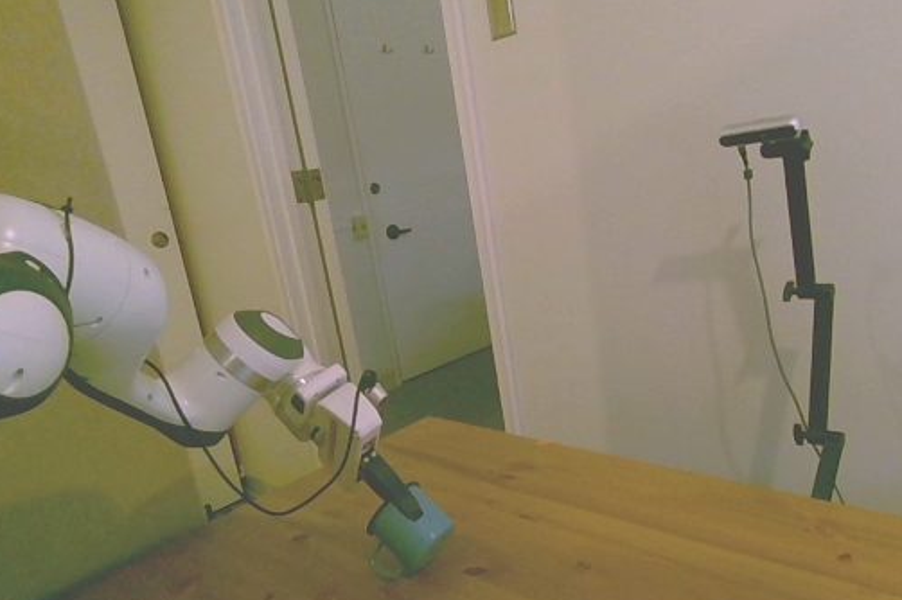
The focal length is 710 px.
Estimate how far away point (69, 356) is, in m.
0.622
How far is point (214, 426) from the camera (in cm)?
82.2
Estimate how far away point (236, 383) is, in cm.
81.2
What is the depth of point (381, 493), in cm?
89.4
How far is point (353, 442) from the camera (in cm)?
84.6
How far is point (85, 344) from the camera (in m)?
0.599
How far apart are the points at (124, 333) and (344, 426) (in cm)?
28.0
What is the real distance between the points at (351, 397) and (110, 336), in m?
0.282
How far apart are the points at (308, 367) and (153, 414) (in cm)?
19.6
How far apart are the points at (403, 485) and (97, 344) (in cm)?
38.9
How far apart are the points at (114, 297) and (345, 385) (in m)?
0.297
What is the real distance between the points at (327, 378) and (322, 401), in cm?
3.5
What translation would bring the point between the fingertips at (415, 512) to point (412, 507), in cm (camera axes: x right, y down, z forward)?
-0.3, -0.9, -1.0
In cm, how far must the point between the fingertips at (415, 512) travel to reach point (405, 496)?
2.6
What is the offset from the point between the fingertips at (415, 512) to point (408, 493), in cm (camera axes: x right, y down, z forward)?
-0.8, -2.6, -0.5
